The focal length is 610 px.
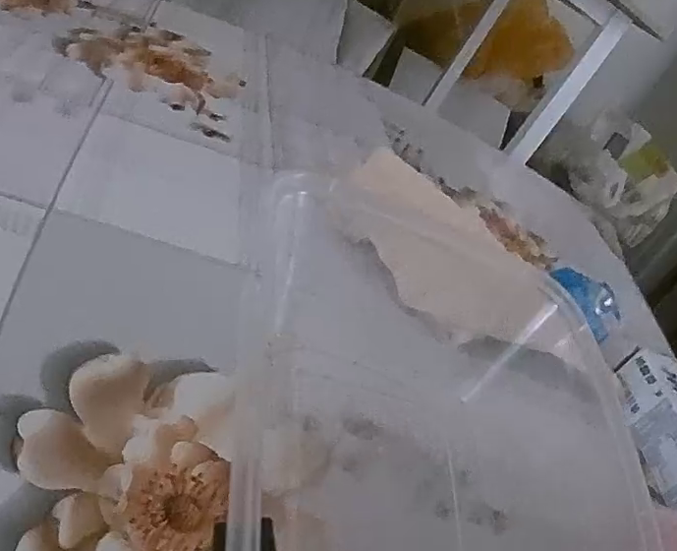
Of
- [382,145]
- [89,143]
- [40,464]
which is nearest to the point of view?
[40,464]

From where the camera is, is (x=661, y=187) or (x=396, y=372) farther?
(x=661, y=187)

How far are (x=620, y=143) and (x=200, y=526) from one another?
221.1cm

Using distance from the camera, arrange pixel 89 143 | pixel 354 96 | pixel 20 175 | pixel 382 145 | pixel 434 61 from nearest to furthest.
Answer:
1. pixel 20 175
2. pixel 89 143
3. pixel 382 145
4. pixel 354 96
5. pixel 434 61

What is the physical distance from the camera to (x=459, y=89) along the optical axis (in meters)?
1.624

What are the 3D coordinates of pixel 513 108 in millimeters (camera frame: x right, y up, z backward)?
(529, 509, -1722)

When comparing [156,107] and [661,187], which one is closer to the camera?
[156,107]

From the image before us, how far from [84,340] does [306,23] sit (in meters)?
1.226

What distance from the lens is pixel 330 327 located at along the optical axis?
0.727ft

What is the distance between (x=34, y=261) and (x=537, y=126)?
32.46 inches

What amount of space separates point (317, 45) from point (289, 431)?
1.247 meters

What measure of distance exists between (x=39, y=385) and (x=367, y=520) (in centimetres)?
11.0

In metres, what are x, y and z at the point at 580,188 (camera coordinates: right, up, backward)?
(0.651, 0.253, -1.534)

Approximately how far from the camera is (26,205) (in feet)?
0.695

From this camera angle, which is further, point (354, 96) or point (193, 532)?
point (354, 96)

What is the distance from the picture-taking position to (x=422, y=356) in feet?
0.770

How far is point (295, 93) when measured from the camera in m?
0.443

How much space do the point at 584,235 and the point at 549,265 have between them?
0.138 metres

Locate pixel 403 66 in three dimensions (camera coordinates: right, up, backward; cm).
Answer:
(19.3, 58.0, -160.8)

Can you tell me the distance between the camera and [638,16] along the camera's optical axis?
0.714m

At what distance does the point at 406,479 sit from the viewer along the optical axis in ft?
0.653

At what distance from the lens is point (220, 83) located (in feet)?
1.299

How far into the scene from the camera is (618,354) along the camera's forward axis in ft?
1.323
